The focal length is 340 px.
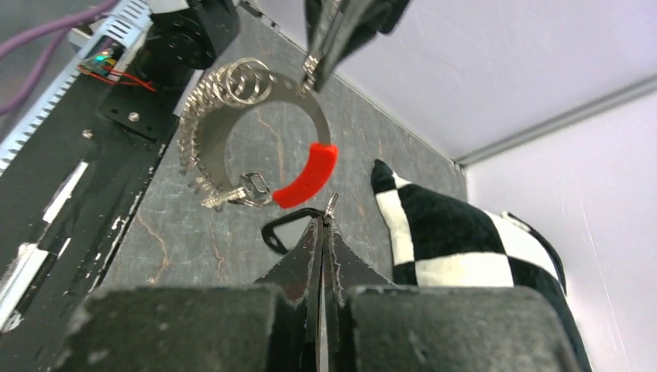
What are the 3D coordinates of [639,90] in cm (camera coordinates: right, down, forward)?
(64.4, -19.9, 68.5)

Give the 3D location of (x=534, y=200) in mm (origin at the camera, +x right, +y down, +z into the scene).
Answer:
(487, 31, 779)

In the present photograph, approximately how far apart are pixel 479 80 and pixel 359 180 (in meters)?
0.377

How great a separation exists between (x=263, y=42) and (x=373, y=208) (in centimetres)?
36.4

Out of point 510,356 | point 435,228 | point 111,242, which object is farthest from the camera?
point 435,228

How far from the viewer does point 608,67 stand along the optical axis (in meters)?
0.672

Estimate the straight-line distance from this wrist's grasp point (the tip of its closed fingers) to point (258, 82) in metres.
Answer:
0.083

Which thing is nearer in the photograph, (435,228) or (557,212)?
(435,228)

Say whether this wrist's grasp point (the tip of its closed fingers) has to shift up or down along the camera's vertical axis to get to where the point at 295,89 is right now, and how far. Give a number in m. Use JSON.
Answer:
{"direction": "up", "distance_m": 0.068}

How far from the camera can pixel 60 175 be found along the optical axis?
1.109 feet

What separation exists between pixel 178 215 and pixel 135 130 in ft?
0.372

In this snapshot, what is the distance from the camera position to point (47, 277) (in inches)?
12.15

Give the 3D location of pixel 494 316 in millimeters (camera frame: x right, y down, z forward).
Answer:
(16, 12, 32)

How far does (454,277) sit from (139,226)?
449 mm

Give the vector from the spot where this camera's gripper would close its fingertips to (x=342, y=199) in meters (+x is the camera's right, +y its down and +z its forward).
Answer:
(0.030, 0.005, 0.444)

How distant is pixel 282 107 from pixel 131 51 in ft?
0.753

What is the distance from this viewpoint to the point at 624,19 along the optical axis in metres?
0.595

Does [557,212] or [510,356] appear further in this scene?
[557,212]

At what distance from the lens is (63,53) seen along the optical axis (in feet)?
1.247

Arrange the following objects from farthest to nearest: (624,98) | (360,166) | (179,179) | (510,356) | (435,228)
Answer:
(624,98)
(360,166)
(435,228)
(179,179)
(510,356)

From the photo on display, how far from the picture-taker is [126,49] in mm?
428

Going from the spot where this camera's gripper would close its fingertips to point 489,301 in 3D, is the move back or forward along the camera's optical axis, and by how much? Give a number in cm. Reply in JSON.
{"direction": "back", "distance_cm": 11.7}

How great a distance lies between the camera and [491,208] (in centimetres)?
86.0

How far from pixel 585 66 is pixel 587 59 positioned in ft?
0.056

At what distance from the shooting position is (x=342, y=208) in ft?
1.917

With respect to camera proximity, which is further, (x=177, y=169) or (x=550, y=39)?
(x=550, y=39)

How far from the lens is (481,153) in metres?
0.930
